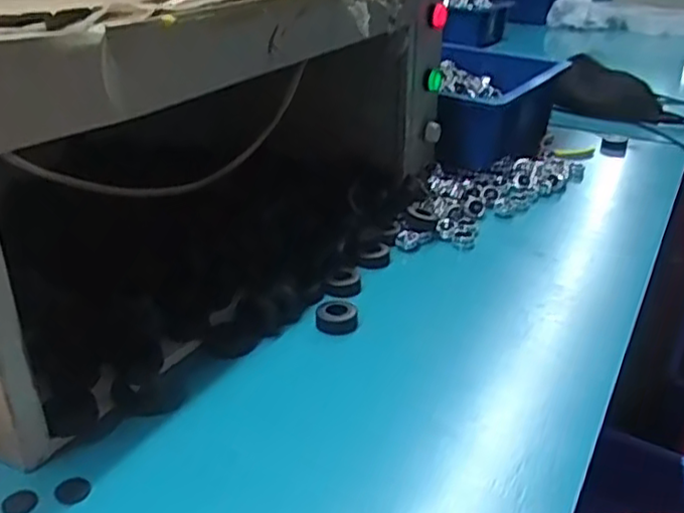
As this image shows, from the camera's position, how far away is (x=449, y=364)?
1.965ft

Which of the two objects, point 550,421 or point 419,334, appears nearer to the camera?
point 550,421

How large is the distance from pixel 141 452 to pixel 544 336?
0.358 meters

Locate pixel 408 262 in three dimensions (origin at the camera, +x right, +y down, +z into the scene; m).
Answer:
(0.075, 0.006, 0.780)

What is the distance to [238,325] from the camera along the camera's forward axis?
0.616 meters

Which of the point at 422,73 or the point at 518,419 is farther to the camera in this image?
the point at 422,73

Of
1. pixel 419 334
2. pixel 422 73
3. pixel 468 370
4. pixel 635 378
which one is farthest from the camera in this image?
pixel 635 378

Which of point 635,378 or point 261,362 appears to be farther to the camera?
point 635,378

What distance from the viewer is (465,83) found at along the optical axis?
4.708 ft

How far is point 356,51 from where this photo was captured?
82.4cm

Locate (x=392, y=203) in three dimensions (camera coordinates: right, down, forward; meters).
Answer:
(0.068, -0.071, 0.938)

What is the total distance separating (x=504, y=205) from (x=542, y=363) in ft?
1.233

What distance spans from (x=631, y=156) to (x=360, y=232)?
2.187 ft

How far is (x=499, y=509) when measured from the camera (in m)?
0.445

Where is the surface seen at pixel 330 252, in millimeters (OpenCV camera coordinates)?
(-12, -4, 738)

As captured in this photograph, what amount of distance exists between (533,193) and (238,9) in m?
0.538

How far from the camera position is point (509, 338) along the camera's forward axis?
634 millimetres

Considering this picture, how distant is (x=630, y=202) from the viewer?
990mm

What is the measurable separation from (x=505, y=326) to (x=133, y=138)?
54.7cm

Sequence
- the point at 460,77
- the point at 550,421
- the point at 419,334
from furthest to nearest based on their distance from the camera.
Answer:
the point at 460,77 > the point at 419,334 > the point at 550,421

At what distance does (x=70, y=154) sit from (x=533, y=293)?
60.2cm

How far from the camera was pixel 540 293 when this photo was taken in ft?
2.314

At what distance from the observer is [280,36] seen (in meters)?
0.657
